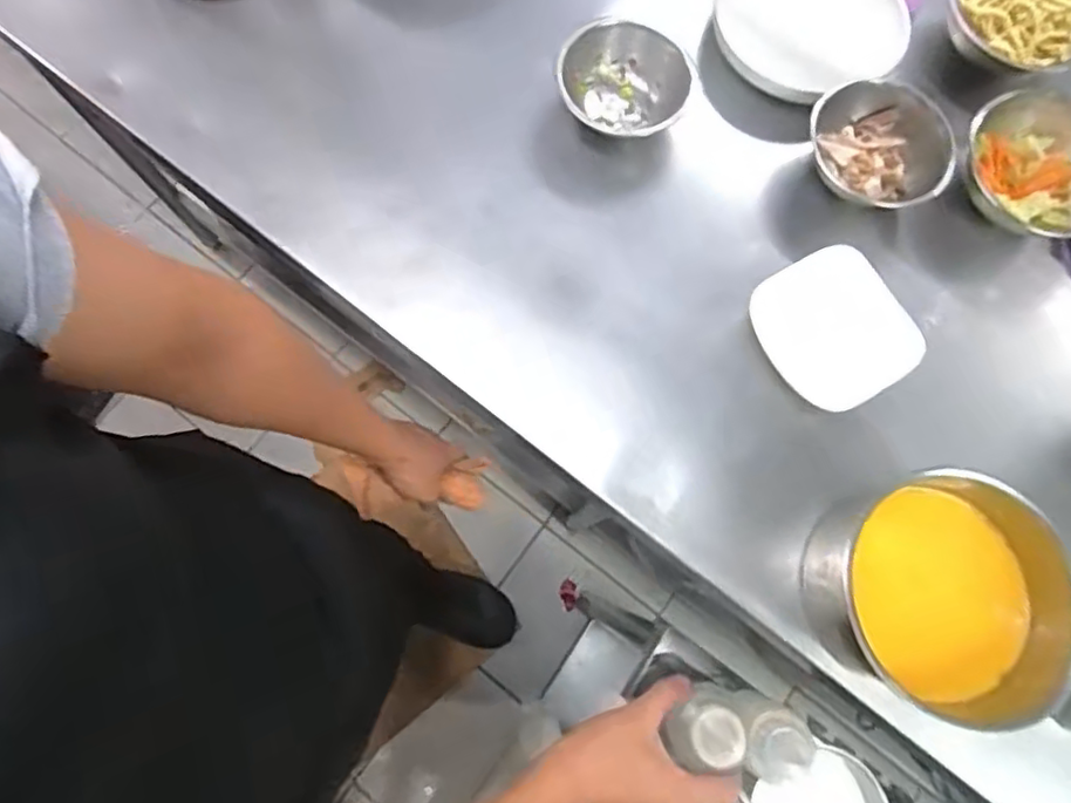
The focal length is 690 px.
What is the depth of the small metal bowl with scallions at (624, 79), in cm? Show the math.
Edges: (556, 79), (693, 79)
True span ≈ 15.6 cm
Apparent span = 693 - 556 = 137 px
Depth = focal length × true span / apparent span = 690 × 15.6 / 137 = 78.6 cm
